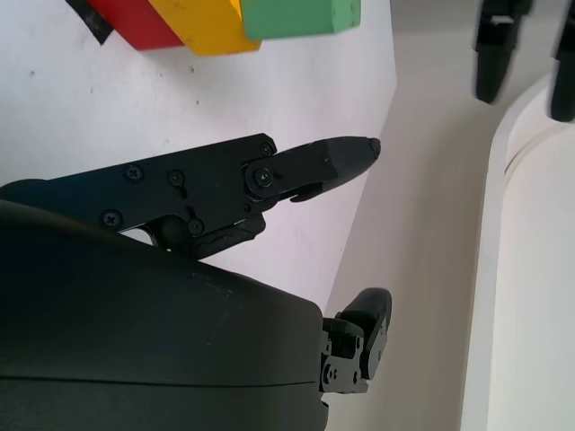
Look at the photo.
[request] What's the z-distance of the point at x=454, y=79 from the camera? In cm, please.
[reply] 127.3 centimeters
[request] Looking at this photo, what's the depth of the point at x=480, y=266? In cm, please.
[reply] 65.2 centimeters
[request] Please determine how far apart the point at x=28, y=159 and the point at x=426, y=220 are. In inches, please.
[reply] 38.3 inches
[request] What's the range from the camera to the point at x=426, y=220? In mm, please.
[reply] 1009 millimeters
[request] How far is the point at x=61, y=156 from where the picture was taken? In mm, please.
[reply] 203 millimeters
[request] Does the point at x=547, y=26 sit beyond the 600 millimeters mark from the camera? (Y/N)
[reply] Y
